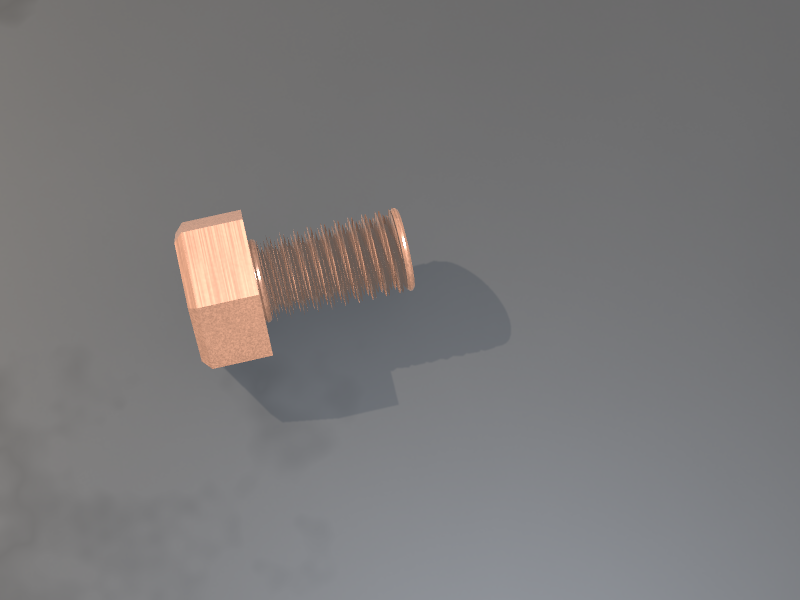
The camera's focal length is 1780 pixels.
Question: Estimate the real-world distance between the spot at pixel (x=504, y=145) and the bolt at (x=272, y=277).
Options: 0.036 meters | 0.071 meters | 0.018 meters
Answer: 0.071 meters

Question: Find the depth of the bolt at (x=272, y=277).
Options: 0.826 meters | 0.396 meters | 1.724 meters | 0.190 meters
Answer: 0.396 meters

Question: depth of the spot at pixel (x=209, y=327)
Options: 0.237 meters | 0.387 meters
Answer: 0.387 meters

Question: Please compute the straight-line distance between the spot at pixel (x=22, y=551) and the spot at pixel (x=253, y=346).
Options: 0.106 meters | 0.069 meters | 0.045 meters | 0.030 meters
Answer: 0.069 meters

